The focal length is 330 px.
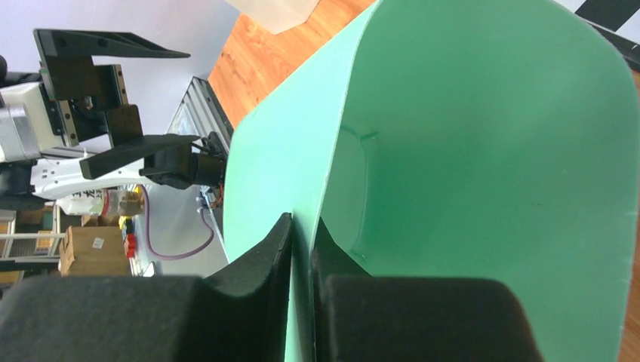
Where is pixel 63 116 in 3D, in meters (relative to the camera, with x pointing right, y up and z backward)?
(-0.239, 0.059, -0.303)

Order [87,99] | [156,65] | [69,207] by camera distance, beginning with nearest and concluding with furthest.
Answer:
1. [87,99]
2. [156,65]
3. [69,207]

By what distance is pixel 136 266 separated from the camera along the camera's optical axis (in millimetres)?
955

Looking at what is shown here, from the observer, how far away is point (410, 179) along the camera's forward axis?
0.841 feet

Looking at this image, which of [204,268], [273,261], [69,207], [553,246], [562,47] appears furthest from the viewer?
[69,207]

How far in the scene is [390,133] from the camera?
0.846 feet

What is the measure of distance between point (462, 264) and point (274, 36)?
20.70 inches

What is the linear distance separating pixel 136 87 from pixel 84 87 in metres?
0.524

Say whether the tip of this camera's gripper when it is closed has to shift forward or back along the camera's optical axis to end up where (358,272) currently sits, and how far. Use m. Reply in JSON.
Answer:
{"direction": "back", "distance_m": 0.065}

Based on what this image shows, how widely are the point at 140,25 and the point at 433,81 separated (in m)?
0.710

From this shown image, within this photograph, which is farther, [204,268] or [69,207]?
[69,207]

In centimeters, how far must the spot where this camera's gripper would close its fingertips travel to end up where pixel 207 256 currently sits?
58.3

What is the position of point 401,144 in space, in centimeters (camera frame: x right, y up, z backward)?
(6.6, 2.7, -25.7)

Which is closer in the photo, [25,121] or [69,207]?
[25,121]

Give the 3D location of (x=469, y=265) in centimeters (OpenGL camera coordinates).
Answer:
(10.5, -6.0, -22.2)

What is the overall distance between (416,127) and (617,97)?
4.39 inches

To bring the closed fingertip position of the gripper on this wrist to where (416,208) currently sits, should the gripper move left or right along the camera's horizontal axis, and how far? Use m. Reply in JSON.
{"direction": "right", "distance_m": 0.083}

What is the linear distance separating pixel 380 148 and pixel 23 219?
194.24 inches

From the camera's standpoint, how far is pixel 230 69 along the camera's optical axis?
2.293 feet

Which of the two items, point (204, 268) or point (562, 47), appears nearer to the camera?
point (562, 47)

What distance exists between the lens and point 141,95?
799 mm

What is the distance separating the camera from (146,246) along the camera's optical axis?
2.918 feet

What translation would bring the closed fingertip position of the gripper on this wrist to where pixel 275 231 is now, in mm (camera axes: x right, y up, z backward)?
(-10, 0, 29)

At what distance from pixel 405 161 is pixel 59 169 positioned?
58.2cm

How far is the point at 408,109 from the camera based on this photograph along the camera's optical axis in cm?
23.5

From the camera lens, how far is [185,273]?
73.2 centimetres

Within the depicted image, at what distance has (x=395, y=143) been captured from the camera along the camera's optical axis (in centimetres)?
25.9
